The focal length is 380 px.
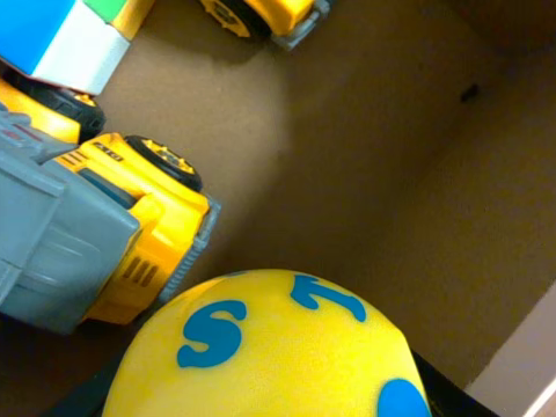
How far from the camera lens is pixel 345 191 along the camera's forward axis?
0.552ft

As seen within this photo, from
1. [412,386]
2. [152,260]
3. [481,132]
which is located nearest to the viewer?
[412,386]

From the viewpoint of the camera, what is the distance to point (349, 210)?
0.558 feet

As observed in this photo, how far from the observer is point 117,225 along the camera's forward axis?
9.6 centimetres

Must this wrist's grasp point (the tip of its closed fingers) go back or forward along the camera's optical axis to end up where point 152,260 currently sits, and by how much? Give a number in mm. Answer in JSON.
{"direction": "forward", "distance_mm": 26}

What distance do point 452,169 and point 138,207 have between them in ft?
0.393

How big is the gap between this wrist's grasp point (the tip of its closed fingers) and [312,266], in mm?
80

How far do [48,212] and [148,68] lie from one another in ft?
0.281

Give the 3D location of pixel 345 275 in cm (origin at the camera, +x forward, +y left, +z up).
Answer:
(17.3, -3.1, -3.0)

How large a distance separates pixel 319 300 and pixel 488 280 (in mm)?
54

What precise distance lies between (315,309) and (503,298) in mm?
52

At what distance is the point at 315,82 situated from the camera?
0.158 m

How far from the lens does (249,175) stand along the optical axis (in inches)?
6.38

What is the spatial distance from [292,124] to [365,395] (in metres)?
0.120

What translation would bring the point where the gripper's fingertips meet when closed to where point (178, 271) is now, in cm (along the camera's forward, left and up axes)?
(3.7, 3.2, 1.2)

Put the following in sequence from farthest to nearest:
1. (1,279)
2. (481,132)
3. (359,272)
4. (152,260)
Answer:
(359,272) > (481,132) > (152,260) > (1,279)

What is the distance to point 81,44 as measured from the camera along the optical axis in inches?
4.44

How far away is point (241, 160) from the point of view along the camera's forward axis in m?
0.160

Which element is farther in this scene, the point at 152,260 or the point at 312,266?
the point at 312,266

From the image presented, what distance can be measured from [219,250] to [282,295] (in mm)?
95

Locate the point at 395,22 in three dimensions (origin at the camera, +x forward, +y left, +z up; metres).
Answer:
(0.157, -0.049, 0.077)

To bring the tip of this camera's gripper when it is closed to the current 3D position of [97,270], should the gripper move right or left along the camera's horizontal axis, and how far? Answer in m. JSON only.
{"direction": "left", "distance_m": 0.044}

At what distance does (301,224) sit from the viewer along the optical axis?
0.169 metres

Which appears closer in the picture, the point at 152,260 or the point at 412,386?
the point at 412,386

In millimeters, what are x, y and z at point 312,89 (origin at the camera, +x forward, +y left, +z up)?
(158, -14, 50)

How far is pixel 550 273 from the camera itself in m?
0.085

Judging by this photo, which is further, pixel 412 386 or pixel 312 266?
pixel 312 266
